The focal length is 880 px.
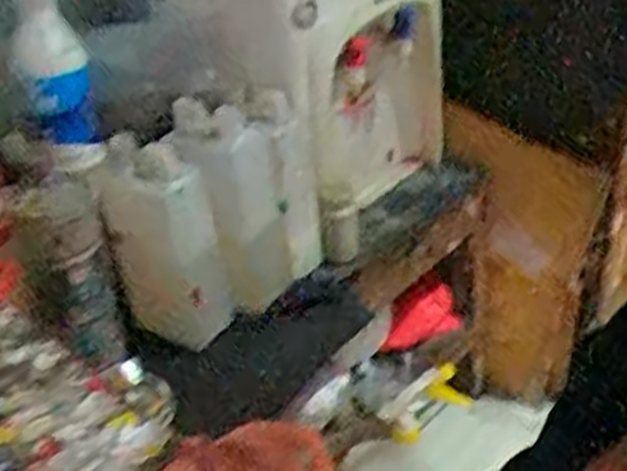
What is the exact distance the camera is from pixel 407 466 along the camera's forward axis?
3.458ft

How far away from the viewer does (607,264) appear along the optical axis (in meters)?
1.13

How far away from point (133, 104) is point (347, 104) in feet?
0.78

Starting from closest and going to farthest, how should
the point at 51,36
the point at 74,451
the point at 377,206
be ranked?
1. the point at 74,451
2. the point at 51,36
3. the point at 377,206

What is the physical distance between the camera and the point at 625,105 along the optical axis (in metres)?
1.04

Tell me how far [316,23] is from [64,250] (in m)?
0.34

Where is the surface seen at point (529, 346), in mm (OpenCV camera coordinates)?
(294, 151, 1226)

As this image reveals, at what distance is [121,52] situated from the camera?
0.94 meters

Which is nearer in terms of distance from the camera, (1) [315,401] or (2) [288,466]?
(2) [288,466]

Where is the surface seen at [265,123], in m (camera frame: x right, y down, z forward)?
(-0.046, -0.108, 0.846)

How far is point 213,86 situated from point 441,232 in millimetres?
368

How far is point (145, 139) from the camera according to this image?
814 mm

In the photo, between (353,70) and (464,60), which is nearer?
(353,70)

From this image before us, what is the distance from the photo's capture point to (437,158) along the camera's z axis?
110.8cm

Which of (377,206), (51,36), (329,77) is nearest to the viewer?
(51,36)

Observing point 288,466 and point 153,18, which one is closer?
point 288,466

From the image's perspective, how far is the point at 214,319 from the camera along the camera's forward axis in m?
0.88

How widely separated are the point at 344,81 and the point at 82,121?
27.6 centimetres

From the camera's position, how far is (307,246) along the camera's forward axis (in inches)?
37.59

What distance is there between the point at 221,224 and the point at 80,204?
5.18 inches

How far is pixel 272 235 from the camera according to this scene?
2.953 ft

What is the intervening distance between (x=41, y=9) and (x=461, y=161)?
1.819ft

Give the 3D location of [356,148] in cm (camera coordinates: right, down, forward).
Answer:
(5.0, -10.3, 105.0)
